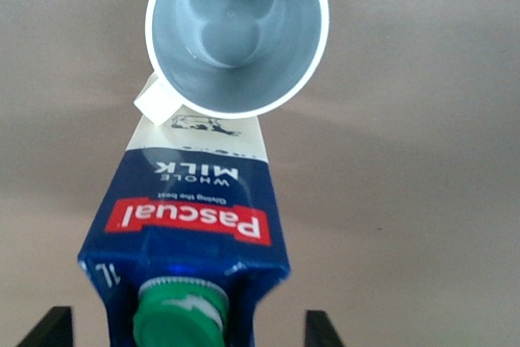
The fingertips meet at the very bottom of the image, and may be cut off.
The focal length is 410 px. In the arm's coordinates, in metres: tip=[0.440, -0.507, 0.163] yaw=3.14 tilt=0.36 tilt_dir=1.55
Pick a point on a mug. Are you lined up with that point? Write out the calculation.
Mug: at (238, 20)
Spot straight below the gripper: (189, 333)
Error right in the image ≈ 0.028 m
Error up in the image ≈ 0.107 m
Image right, in the arm's axes = (cos(yaw), sin(yaw)) = (cos(3.14), sin(3.14)) = (-1.000, 0.002)
Image up, in the arm's axes = (-sin(yaw), cos(yaw)) = (-0.002, -1.000)
Move = error right * image right + error up * image up = 0.028 * (-1.000, 0.002) + 0.107 * (-0.002, -1.000) = (-0.028, -0.107) m
Goal = tip + move = (0.440, -0.507) + (-0.028, -0.107) = (0.412, -0.614) m
Distance to move = sqrt((-0.028)^2 + (-0.107)^2) = 0.111 m
Lined up (within 0.02 m)? 0.111 >= 0.02, so no
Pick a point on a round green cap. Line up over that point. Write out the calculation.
Round green cap: at (180, 319)
Spot straight below the gripper: (189, 333)
Error right in the image ≈ 0.002 m
Error up in the image ≈ 0.038 m
Image right, in the arm's axes = (cos(yaw), sin(yaw)) = (cos(3.14), sin(3.14)) = (-1.000, 0.002)
Image up, in the arm's axes = (-sin(yaw), cos(yaw)) = (-0.002, -1.000)
Move = error right * image right + error up * image up = 0.002 * (-1.000, 0.002) + 0.038 * (-0.002, -1.000) = (-0.002, -0.038) m
Goal = tip + move = (0.440, -0.507) + (-0.002, -0.038) = (0.438, -0.545) m
Distance to move = sqrt((-0.002)^2 + (-0.038)^2) = 0.038 m
Lined up before the move (within 0.02 m)? 0.038 >= 0.02, so no
